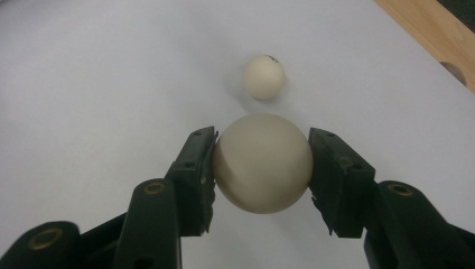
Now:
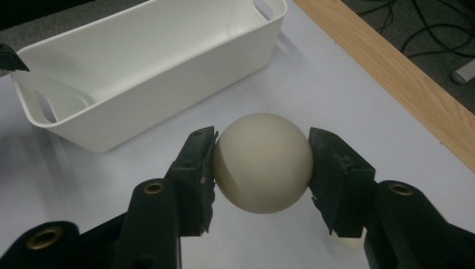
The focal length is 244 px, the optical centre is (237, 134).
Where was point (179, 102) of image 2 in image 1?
out of view
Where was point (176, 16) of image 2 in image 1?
out of view
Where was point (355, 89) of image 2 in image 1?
out of view
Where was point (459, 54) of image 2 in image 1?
out of view
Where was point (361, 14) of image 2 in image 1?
out of view
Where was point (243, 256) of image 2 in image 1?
[152, 127]
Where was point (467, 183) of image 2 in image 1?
[386, 28]
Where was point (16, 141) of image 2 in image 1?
out of view
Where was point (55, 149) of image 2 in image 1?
out of view
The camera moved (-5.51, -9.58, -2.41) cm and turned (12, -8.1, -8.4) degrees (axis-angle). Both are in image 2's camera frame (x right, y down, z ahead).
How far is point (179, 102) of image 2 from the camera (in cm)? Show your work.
Same point in image 1: out of view, so can't triangulate
Depth by eye ≈ 29.3 cm
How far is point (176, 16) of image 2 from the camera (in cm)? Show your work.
Same point in image 1: out of view, so can't triangulate
Depth by eye ≈ 30.1 cm
